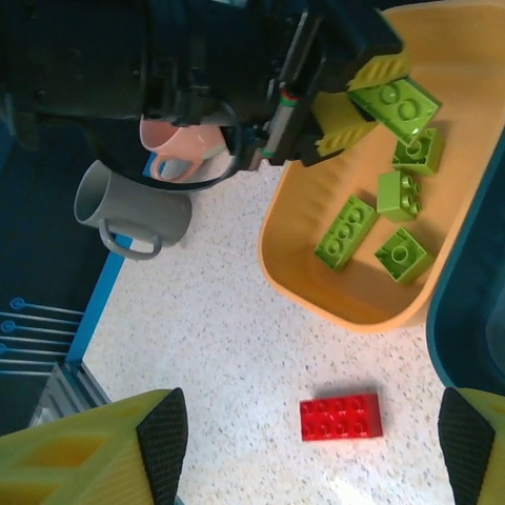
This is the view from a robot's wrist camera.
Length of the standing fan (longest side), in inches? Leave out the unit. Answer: Standing fan not visible.
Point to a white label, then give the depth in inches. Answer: Not in this picture.
How far away from the viewer does the red lego sit, in inches? Leave out the unit. Answer: 12.4
